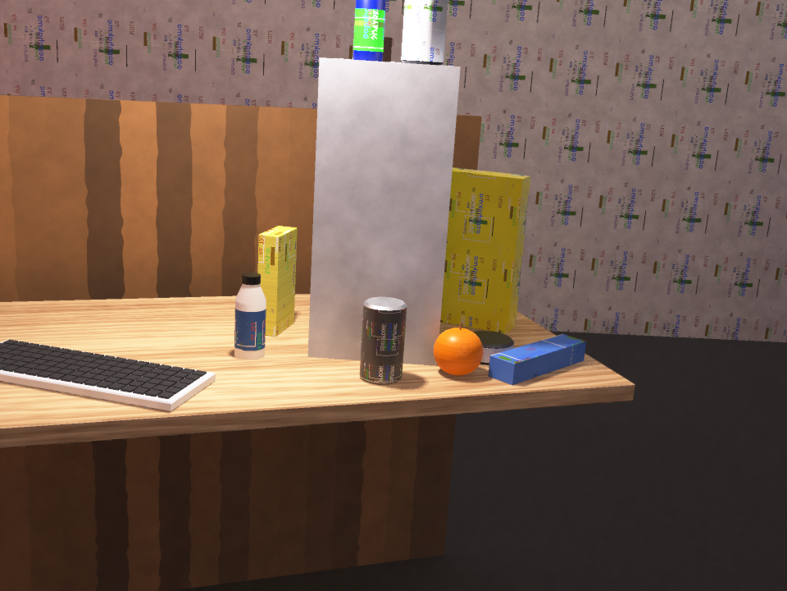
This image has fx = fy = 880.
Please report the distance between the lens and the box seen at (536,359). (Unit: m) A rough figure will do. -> 1.4 m
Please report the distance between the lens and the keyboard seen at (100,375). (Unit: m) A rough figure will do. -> 1.3 m
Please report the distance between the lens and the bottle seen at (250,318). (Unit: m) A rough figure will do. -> 1.4 m
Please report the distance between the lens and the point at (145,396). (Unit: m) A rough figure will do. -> 1.2 m
